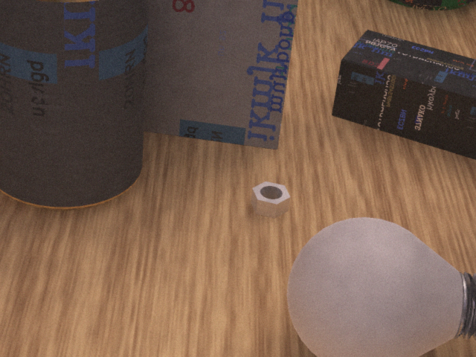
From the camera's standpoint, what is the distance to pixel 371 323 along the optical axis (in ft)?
1.08

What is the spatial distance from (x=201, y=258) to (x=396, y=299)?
0.360 ft

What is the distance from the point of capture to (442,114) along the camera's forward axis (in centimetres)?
49.4

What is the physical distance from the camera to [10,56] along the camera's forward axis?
38.6cm

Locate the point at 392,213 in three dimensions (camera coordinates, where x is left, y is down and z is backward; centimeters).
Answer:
(-7.4, 1.7, -45.3)

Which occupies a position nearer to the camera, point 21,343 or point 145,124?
point 21,343

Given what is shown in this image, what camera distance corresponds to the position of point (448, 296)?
341 millimetres

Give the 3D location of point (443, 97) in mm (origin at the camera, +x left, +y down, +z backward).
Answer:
(-107, -42, -488)

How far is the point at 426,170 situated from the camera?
1.596ft

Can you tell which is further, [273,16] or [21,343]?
[273,16]

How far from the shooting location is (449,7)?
65.1 centimetres

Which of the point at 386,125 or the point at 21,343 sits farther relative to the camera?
the point at 386,125

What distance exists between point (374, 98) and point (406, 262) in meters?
0.19

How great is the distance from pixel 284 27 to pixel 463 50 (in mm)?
200

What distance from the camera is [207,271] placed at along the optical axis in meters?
0.41

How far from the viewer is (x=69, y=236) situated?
416mm

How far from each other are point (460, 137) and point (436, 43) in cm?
13.4
